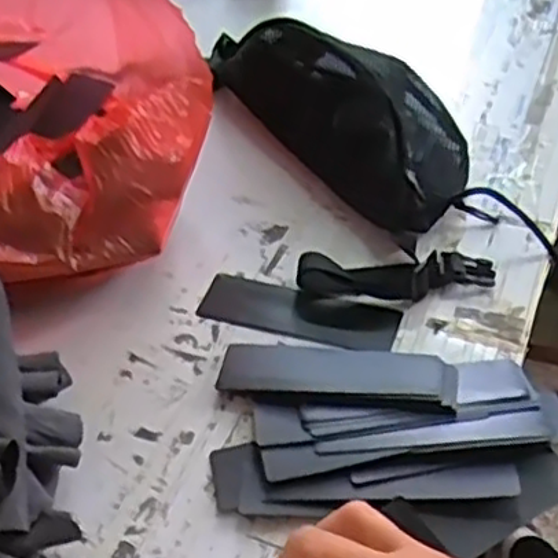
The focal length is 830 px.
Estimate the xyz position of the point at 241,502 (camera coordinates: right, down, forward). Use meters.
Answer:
(-0.023, 0.137, 0.504)

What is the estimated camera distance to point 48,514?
0.484 metres

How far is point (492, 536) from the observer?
484 millimetres

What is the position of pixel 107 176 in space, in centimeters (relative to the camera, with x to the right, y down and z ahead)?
(-12.1, -7.2, 59.5)

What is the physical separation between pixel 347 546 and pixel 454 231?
1.383 feet

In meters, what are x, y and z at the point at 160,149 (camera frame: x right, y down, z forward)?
(-0.086, -0.094, 0.610)

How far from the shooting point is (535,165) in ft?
2.397

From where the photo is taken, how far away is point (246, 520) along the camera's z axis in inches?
19.68

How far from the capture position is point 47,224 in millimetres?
581

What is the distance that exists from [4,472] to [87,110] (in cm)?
40.9

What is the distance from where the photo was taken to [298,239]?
680 millimetres

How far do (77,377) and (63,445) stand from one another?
79 millimetres

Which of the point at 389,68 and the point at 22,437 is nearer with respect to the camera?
the point at 22,437

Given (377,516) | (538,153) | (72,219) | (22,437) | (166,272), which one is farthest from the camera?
(538,153)

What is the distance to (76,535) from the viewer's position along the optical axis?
19.24 inches

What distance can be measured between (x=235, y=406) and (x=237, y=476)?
5.5cm

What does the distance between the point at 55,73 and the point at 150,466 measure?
0.435 meters

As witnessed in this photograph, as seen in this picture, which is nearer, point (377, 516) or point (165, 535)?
point (377, 516)

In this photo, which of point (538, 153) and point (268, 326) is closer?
point (268, 326)

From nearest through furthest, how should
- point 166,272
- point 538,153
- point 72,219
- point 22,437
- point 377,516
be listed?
point 377,516 → point 22,437 → point 72,219 → point 166,272 → point 538,153

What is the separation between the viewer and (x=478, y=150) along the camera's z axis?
74.5 centimetres

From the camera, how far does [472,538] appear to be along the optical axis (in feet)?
1.584

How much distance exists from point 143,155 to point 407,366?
0.240 meters
